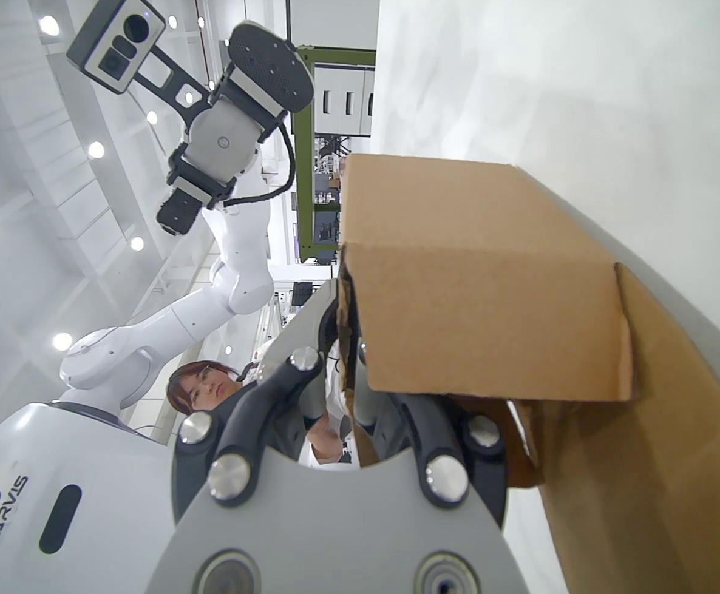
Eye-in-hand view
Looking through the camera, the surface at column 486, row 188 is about 10.9 cm away.
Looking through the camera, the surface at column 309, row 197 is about 91.7 cm away.
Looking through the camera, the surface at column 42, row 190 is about 300.7 cm away.
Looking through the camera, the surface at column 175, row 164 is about 19.8 cm away.
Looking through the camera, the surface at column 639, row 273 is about 7.7 cm away.
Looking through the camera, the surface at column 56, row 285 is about 335.0 cm away.
